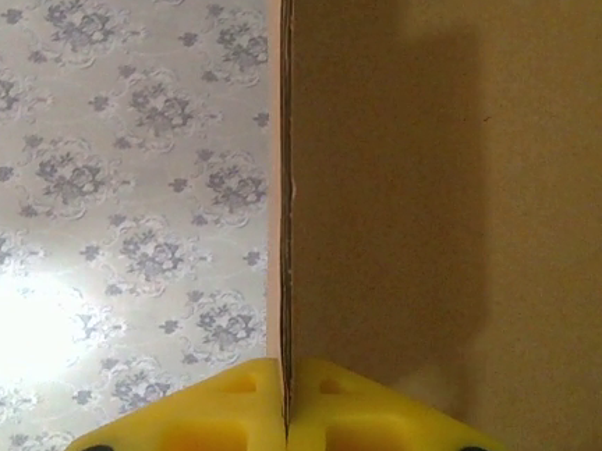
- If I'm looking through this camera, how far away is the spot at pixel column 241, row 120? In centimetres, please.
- 44.3 centimetres.
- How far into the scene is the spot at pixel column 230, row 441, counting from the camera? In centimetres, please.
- 7.4 centimetres.
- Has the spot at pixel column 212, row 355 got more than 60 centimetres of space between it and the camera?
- No.
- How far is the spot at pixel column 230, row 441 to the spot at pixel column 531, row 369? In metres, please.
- 0.120 metres.
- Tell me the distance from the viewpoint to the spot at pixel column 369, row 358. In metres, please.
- 0.134 metres.
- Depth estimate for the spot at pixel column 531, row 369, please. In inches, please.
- 6.5 inches.
